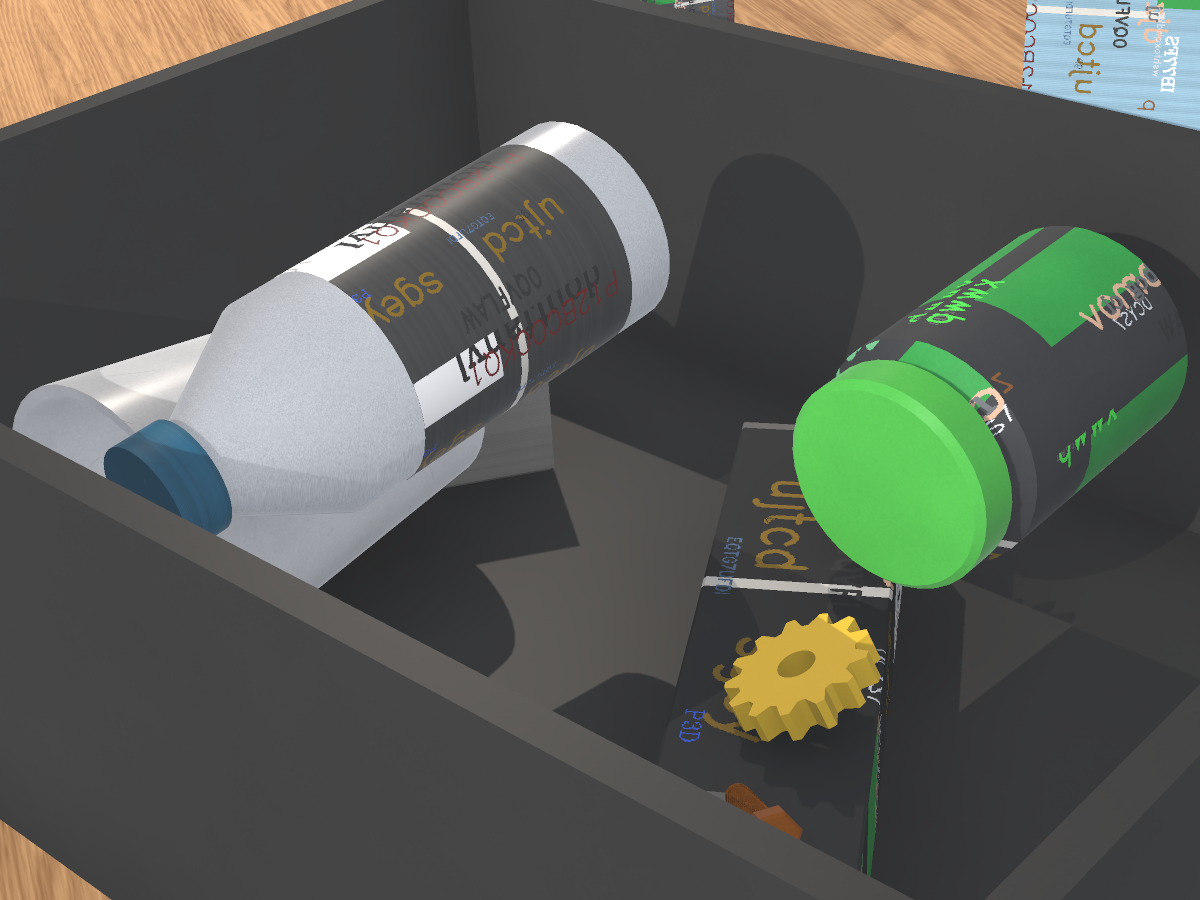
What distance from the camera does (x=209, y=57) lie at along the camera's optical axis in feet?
2.079

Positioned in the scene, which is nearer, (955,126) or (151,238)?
(955,126)

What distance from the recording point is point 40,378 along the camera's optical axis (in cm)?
61.7

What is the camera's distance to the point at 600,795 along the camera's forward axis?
32.8 cm

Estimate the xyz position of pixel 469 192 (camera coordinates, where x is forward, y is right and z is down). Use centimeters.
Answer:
(51.1, -3.3, -6.4)

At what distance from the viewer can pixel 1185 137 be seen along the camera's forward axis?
21.33 inches

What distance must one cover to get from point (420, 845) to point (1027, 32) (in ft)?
1.202

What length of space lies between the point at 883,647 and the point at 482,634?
0.124 m

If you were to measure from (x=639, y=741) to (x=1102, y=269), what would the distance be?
0.169 m

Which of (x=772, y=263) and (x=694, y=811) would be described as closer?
(x=694, y=811)

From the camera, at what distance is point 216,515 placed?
18.34 inches

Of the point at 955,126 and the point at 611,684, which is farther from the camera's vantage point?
the point at 955,126

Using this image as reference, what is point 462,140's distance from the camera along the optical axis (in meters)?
0.723

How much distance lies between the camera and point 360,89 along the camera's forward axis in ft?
2.227

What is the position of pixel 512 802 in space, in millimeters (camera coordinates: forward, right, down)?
(346, -15, 60)

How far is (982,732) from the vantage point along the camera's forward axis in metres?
0.516

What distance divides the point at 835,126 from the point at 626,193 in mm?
118
